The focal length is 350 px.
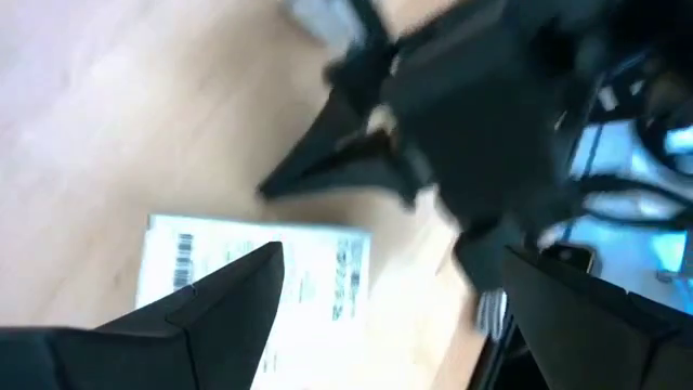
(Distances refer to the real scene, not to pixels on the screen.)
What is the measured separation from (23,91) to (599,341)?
19.5cm

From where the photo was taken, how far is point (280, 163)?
19.0 centimetres

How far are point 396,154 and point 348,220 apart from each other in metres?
0.071

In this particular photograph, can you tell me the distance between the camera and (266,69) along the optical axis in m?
0.186

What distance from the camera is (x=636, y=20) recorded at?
4.65 inches

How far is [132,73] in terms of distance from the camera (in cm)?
15.1

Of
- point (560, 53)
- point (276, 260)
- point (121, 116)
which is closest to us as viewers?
point (276, 260)

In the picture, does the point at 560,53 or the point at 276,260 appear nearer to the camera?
the point at 276,260

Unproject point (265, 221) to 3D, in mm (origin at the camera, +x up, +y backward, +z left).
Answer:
(-12, -185, 44)

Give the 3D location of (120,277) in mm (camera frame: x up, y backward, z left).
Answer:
(-34, -148, 98)

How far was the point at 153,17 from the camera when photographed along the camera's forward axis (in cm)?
15.5

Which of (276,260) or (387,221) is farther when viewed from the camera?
(387,221)

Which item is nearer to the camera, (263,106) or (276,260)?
(276,260)

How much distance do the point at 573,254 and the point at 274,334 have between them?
0.894 ft

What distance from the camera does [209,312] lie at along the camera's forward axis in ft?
0.217

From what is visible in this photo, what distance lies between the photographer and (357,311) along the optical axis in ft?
0.676

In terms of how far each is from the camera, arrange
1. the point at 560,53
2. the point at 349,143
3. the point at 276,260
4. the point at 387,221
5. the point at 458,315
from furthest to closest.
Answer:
the point at 458,315 > the point at 387,221 > the point at 349,143 > the point at 560,53 > the point at 276,260

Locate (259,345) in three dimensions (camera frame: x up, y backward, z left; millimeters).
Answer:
(-37, -89, 23)

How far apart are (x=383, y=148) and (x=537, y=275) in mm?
93

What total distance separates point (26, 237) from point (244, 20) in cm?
13.5

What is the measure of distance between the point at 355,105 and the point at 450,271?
0.176 meters

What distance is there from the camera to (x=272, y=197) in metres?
0.185

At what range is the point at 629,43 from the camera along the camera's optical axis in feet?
0.399
